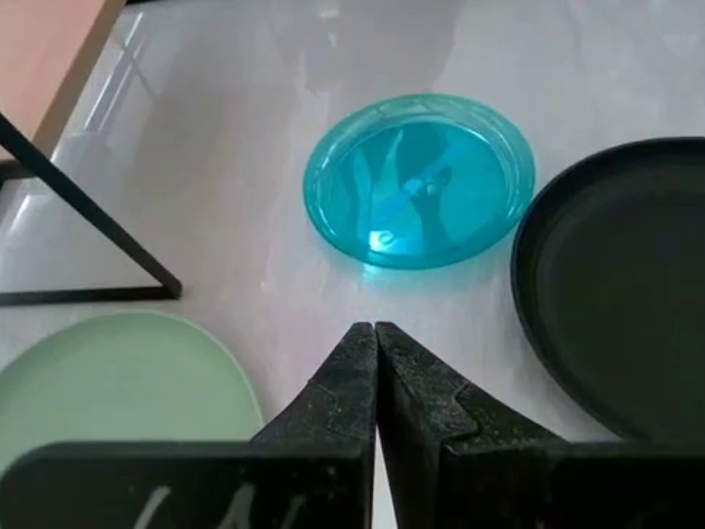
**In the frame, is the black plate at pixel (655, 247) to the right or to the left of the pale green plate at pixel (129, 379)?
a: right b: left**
a: right

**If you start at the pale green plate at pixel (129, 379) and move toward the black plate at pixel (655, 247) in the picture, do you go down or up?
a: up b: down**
a: up

